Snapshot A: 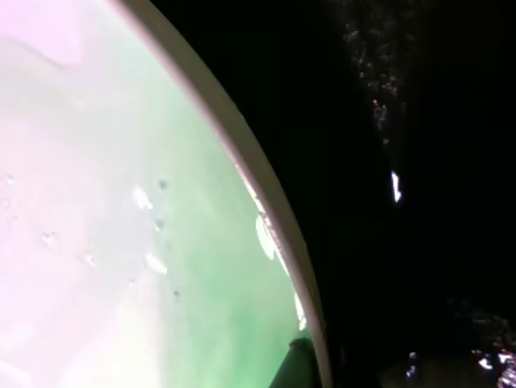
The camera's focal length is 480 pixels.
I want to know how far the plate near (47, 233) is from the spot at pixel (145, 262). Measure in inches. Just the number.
1.2
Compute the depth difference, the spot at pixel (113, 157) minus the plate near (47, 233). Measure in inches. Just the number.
-0.8
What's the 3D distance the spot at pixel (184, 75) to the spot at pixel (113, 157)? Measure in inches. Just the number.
1.2
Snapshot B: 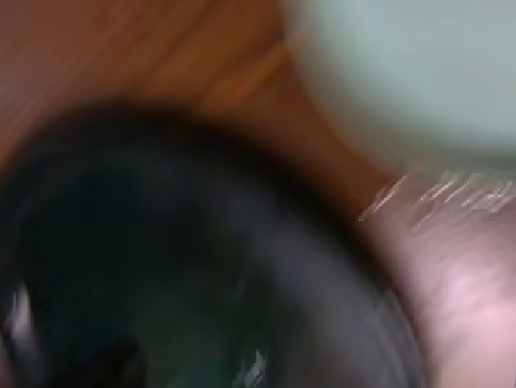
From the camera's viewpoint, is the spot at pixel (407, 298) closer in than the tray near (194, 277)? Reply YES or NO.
YES.
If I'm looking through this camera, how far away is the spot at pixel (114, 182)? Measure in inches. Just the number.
12.6
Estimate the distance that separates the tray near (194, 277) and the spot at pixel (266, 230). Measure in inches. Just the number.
2.6
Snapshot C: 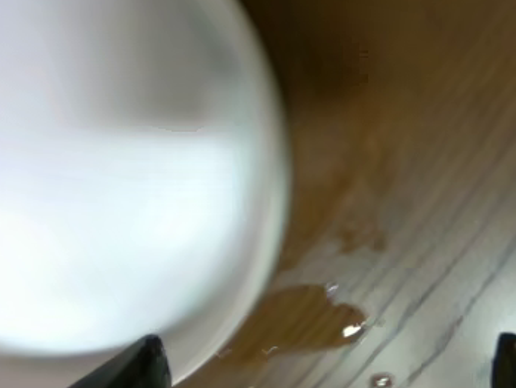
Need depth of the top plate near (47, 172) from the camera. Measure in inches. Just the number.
7.6
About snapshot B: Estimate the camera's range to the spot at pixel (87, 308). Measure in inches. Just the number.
14.9
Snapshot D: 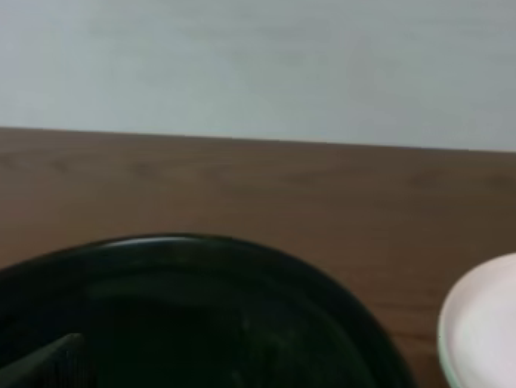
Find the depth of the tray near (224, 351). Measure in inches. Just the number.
12.9
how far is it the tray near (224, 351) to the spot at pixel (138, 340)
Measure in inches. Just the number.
2.5
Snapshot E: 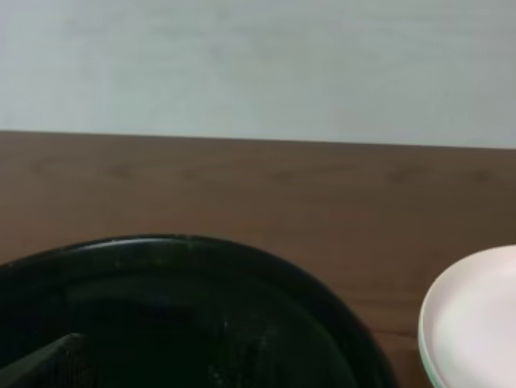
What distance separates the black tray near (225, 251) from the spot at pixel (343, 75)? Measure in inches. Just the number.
11.5
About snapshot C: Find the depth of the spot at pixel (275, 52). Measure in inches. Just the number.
6.5
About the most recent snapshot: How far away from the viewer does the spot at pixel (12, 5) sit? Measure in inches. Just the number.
25.7
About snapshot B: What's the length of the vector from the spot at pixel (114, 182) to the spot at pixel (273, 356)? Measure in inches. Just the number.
6.0
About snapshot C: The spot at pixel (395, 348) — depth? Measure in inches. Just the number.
7.1
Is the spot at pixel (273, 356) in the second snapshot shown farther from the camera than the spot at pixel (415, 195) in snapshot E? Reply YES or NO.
NO.
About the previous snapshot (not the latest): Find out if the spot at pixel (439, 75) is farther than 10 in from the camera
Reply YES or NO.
YES.
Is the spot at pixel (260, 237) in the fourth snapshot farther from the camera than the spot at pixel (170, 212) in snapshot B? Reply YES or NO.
YES.
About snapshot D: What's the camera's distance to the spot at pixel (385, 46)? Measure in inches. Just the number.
21.6
